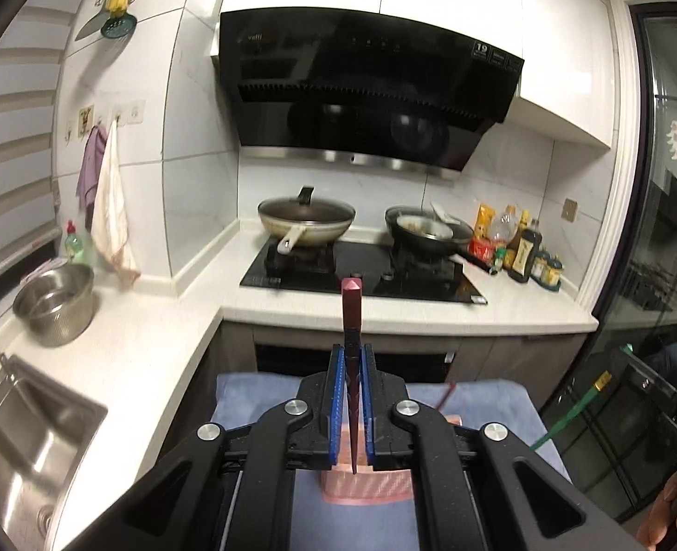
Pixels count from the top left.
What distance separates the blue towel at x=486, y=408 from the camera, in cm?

51.0cm

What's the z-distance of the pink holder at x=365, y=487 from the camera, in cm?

30.4cm

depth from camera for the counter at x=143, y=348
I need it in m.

0.491m

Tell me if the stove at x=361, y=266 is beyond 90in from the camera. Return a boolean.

false

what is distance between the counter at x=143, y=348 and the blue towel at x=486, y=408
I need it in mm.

749mm

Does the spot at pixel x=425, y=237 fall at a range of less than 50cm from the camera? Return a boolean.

false

